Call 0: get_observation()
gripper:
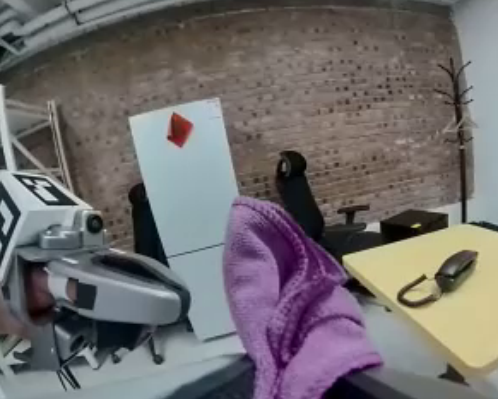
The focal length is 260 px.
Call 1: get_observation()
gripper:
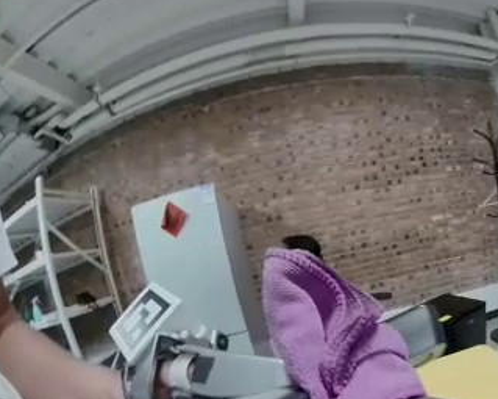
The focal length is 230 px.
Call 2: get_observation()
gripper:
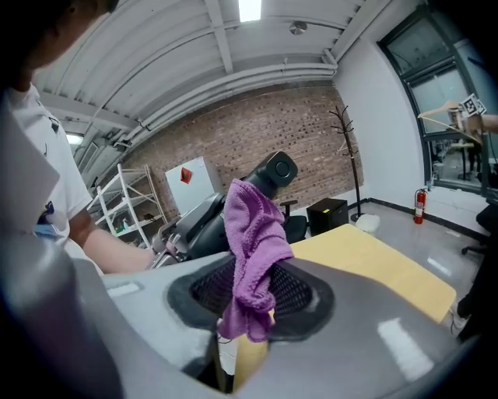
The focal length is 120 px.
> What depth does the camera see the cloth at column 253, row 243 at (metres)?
0.09 meters
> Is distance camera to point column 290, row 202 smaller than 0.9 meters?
Nope
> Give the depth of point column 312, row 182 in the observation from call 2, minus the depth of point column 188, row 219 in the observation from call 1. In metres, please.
0.47 meters
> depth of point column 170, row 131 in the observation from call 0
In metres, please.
1.46 meters
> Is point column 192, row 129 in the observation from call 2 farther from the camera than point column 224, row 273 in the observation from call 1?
Yep
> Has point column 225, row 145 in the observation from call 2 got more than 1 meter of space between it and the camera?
Yep
